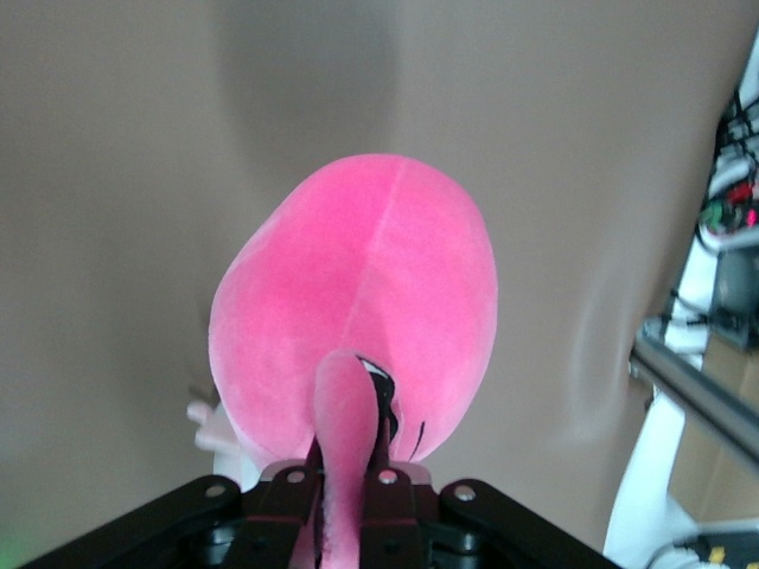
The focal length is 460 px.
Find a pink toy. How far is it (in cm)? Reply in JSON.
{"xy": [370, 266], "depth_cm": 16.3}
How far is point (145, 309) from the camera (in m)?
0.518
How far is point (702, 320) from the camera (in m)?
0.619
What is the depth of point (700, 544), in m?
0.805
